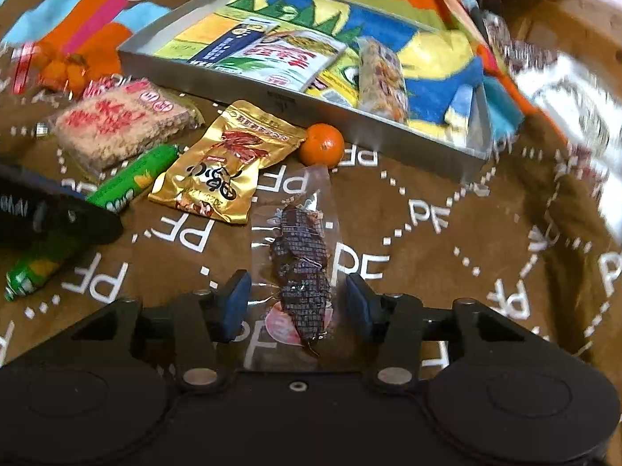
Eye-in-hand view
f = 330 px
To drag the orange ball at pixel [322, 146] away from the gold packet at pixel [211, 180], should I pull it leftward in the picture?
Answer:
No
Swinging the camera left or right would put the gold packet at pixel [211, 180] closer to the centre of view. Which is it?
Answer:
Left
